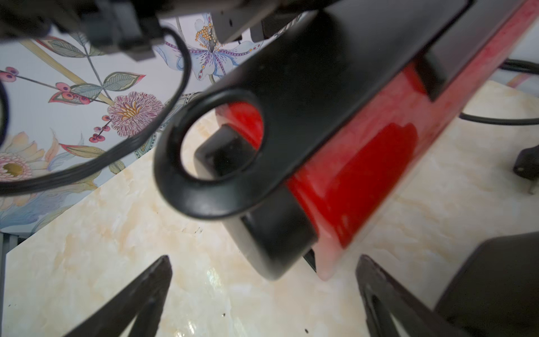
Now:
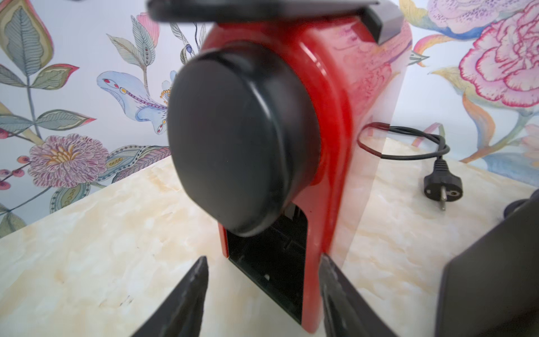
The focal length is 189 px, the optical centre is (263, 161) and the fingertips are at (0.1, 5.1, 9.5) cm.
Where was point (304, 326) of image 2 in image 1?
[318, 275]
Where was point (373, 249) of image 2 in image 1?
[404, 216]
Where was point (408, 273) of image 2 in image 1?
[435, 243]
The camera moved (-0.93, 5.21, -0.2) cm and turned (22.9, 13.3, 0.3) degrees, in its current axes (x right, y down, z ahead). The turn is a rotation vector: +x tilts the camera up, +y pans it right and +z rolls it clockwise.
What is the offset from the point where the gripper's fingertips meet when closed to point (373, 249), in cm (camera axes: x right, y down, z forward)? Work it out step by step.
In image 1: (404, 216)
Lens distortion: small
With the camera's turn undone = (404, 216) rotated by (-22.9, -13.3, -0.3) degrees = (366, 297)
Parallax in y = 297 − 249 = 48 px
Pixels from centre = 297 − 161 = 136 px
Depth = (focal length × move down − pixels from centre × move ahead) / parallax = (189 × 5.21 − 136 × (-0.2)) / 48 = (984.69 − (-27.2)) / 48 = 1011.89 / 48 = 21.1 cm
Right of the camera ≈ 12.4 cm
Down from the camera ≈ 9.1 cm
Offset = (right, down, depth) − fingertips = (12.4, 9.1, 21.1) − (0.1, 5.1, 9.5) = (12.3, 4.0, 11.6) cm
If I closed now, would that point be between the fingertips? no
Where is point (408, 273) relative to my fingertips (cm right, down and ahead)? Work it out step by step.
In image 1: (435, 243)
Lens distortion: small
With the camera's turn undone = (435, 243) rotated by (-22.9, -13.3, -0.3) degrees = (402, 328)
Parallax in y = 328 − 273 = 55 px
Pixels from centre = 328 − 161 = 167 px
Depth = (focal length × move down − pixels from centre × move ahead) / parallax = (189 × 5.21 − 167 × (-0.2)) / 55 = (984.69 − (-33.4)) / 55 = 1018.09 / 55 = 18.5 cm
Right of the camera ≈ 14.3 cm
Down from the camera ≈ 10.2 cm
Offset = (right, down, depth) − fingertips = (14.3, 10.2, 18.5) − (0.1, 5.1, 9.5) = (14.2, 5.1, 9.0) cm
If I closed now, would that point be between the fingertips? no
